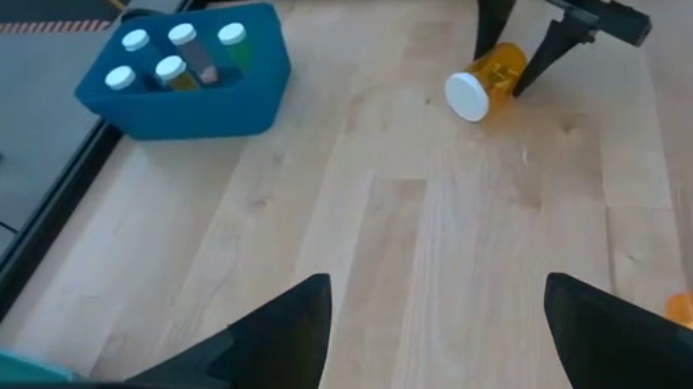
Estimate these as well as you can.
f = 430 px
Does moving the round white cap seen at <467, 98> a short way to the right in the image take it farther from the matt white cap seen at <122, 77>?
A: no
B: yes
B
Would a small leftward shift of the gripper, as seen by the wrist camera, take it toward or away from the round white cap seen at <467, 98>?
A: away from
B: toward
A
